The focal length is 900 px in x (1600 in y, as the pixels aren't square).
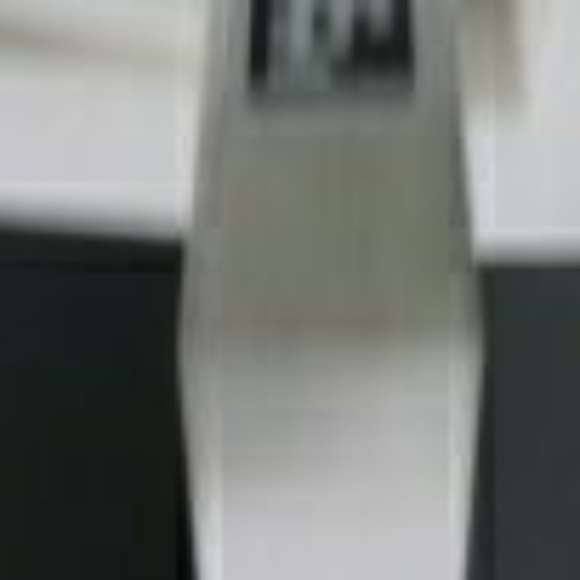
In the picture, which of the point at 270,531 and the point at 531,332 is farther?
the point at 531,332

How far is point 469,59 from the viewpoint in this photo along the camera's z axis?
17.2 centimetres

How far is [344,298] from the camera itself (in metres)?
0.089

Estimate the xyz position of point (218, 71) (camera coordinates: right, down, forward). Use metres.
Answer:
(-0.008, -0.014, 0.104)

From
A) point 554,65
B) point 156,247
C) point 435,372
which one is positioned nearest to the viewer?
point 435,372

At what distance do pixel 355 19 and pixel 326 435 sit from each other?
3.1 cm

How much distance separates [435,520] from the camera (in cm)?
9.5

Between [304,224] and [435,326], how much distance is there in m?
0.015

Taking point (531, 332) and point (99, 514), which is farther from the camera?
point (99, 514)

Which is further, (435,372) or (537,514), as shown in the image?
(537,514)

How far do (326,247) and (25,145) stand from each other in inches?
3.64

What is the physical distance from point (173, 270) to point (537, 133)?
92 millimetres

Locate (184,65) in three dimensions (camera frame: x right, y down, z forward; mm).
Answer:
(-19, -23, 162)

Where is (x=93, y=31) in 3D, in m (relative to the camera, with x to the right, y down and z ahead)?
(-0.035, -0.026, 0.158)

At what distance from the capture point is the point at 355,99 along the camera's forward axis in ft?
0.330

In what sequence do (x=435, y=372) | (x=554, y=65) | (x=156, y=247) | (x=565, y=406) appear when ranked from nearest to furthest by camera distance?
(x=435, y=372) → (x=554, y=65) → (x=156, y=247) → (x=565, y=406)

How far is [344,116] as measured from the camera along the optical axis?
0.326 ft

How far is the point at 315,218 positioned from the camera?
0.306ft

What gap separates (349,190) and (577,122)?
0.090 meters

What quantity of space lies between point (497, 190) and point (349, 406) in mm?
96

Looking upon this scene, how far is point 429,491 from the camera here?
9.3cm

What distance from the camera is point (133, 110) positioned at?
0.165 meters

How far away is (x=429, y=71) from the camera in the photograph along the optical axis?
0.102 meters
